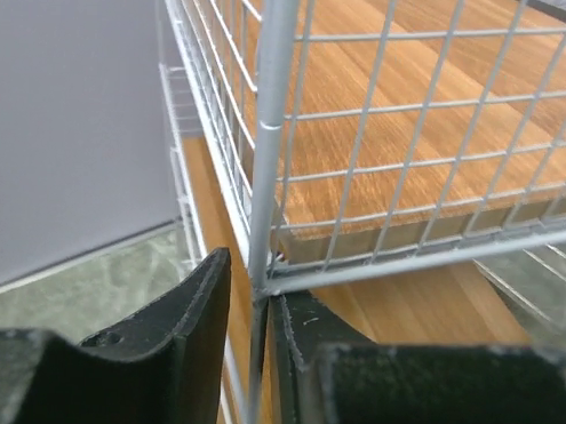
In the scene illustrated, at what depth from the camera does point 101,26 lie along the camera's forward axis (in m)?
0.43

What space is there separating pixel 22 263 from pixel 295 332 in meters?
0.59

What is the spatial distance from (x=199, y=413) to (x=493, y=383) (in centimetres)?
6.4

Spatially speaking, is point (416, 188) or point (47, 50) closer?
point (416, 188)

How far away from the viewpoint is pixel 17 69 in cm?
41.0

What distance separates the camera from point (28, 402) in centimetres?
3.1

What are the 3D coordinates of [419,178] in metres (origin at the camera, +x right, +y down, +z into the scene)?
(0.048, -0.012, 0.159)

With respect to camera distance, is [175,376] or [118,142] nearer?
[175,376]

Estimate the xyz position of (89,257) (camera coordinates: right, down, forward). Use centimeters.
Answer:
(-26.7, 6.3, 60.6)

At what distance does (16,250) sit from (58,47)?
270 mm

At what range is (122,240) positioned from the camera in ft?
2.09

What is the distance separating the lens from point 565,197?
16.2 centimetres

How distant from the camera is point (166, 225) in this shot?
26.28 inches

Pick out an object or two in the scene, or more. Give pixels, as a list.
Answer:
- white wire shelf [272, 101]

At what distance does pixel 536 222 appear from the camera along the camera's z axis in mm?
164

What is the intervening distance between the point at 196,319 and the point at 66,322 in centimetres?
52.3

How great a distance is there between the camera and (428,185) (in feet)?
0.52

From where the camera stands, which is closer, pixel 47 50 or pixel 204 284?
pixel 204 284
